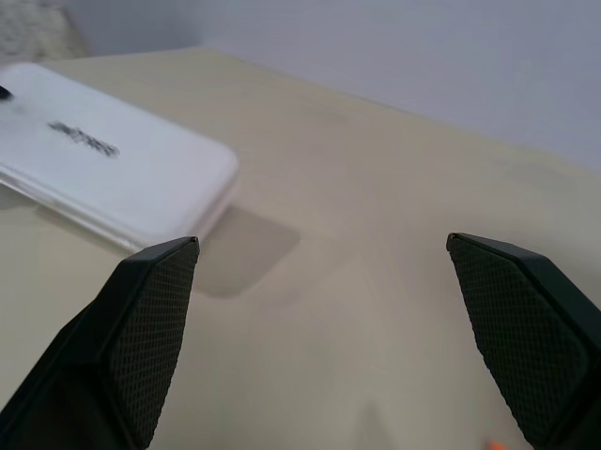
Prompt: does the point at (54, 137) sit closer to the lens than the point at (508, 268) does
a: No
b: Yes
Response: a: No

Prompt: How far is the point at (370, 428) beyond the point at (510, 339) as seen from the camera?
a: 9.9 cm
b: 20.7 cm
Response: a: 9.9 cm

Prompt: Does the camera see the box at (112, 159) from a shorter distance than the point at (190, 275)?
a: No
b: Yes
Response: a: No

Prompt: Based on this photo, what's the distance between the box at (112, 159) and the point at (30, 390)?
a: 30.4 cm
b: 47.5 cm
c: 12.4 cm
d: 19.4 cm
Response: d: 19.4 cm

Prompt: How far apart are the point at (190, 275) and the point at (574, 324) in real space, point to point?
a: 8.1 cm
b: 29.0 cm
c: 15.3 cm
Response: a: 8.1 cm

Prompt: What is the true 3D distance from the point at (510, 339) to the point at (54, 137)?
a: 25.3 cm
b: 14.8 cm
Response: a: 25.3 cm

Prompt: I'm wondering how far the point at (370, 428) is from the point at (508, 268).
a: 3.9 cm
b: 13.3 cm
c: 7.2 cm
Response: b: 13.3 cm

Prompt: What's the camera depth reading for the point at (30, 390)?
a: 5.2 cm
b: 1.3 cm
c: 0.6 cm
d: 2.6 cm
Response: a: 5.2 cm

